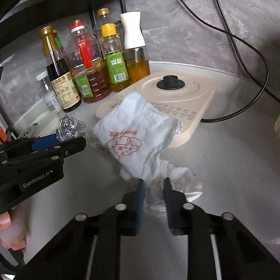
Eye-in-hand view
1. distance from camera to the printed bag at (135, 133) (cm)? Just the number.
14.2
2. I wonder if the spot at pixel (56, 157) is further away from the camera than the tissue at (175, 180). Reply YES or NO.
NO
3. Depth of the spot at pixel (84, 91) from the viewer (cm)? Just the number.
29.3
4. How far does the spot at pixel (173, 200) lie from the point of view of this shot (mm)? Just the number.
83
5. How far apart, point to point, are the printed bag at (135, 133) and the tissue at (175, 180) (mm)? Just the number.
64
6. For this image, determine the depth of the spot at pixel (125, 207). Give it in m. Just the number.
0.076
